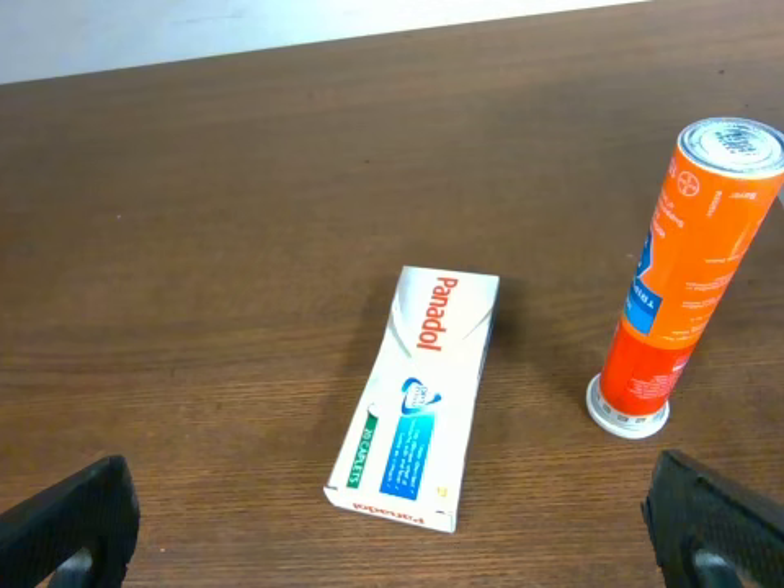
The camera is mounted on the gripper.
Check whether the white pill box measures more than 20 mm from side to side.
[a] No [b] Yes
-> b
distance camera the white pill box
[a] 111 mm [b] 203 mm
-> b
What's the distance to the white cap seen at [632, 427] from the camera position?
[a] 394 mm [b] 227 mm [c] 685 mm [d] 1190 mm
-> b
